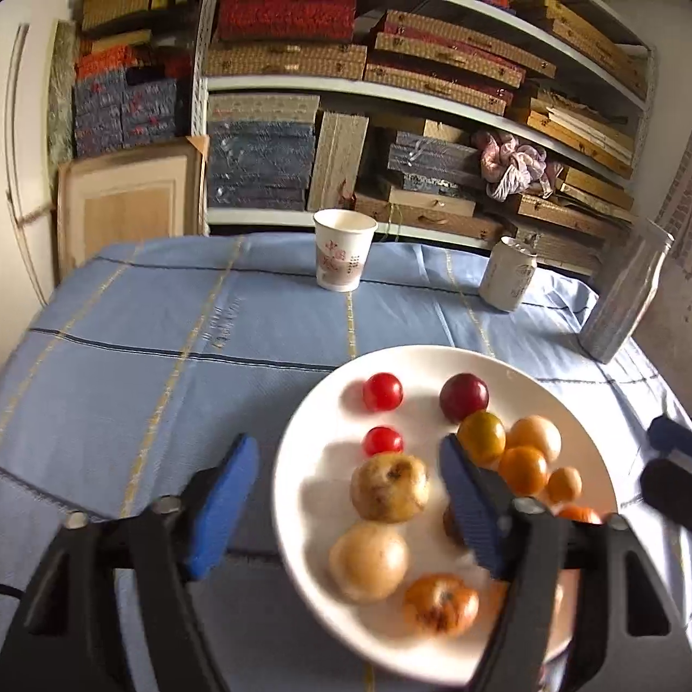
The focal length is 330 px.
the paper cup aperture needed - 0.06 m
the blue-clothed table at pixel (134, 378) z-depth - 0.25 m
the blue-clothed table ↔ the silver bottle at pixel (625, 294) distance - 0.56 m
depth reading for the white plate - 0.26 m
